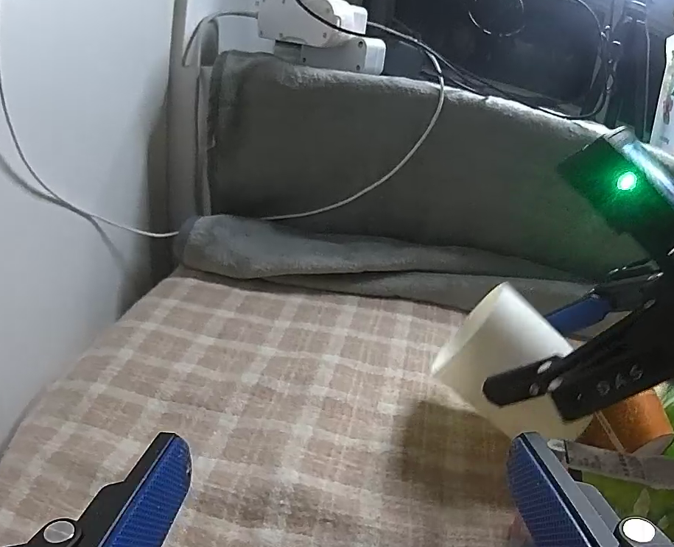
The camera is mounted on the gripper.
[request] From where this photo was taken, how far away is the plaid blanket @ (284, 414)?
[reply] 277 millimetres
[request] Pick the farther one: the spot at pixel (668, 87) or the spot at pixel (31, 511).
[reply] the spot at pixel (668, 87)
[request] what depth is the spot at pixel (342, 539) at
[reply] 200 millimetres
